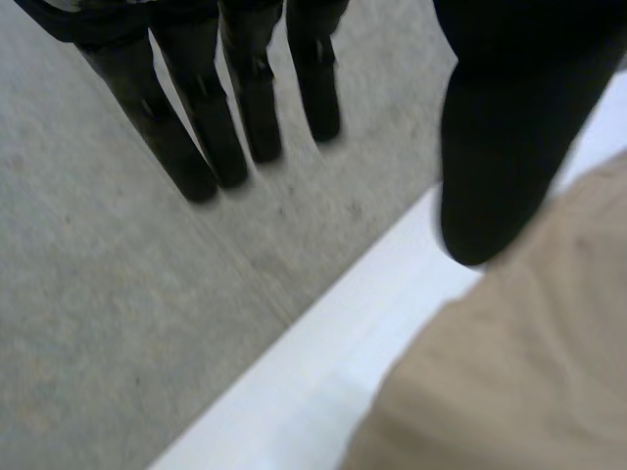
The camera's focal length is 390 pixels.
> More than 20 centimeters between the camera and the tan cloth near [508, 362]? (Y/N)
Y
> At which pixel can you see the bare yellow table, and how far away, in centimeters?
I can't see the bare yellow table here.
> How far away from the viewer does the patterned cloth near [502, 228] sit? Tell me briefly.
No patterned cloth in view, so I can't say.
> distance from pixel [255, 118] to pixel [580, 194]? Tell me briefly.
About 47.0 centimeters apart.
